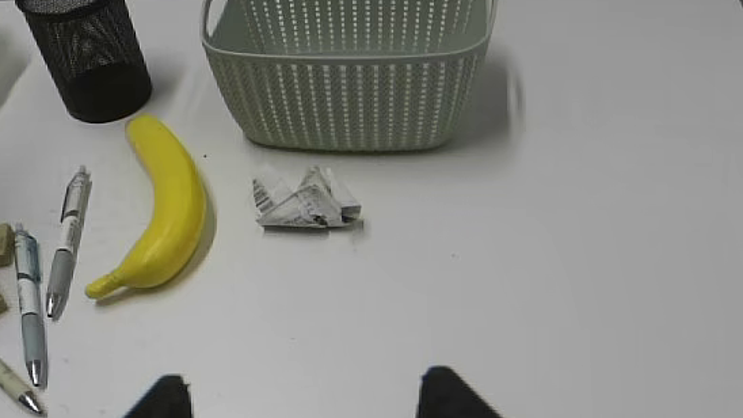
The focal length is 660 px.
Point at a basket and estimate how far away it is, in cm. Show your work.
Location: (326, 64)
Edges: (210, 65), (480, 65)
Span in pixels = 480 − 210 = 270 px
True span ≈ 18.6 cm
Distance from the camera = focal length × true span ÷ span in pixels = 660 × 18.6 ÷ 270 = 45.5 cm
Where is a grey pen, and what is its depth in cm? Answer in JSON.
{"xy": [75, 202], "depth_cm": 50.1}
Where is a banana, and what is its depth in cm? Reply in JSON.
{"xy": [168, 240], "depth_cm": 43.6}
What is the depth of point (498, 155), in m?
0.50
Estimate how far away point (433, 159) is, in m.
0.50
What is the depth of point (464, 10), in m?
0.53
